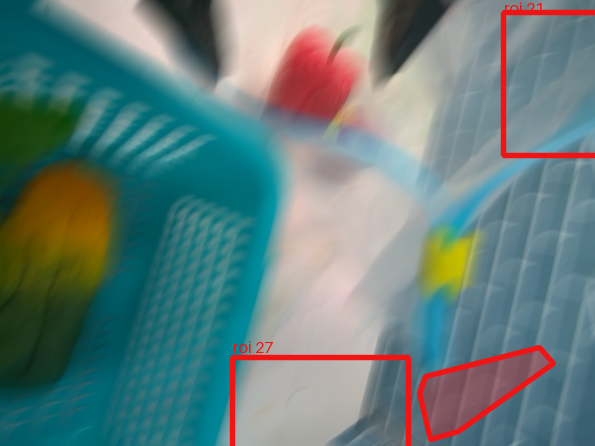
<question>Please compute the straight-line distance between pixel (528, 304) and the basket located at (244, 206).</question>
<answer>56.0cm</answer>
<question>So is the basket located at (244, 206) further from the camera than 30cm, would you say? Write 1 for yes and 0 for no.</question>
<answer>0</answer>
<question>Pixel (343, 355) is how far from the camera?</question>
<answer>46.7cm</answer>
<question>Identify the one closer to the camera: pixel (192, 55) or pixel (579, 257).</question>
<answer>pixel (192, 55)</answer>
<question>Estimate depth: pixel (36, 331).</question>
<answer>14.8cm</answer>
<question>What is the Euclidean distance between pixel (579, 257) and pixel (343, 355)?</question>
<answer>43.4cm</answer>
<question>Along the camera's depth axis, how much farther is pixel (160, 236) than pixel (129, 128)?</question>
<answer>7.4cm</answer>
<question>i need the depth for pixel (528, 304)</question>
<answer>45.1cm</answer>
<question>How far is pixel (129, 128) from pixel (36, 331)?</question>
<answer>11.9cm</answer>
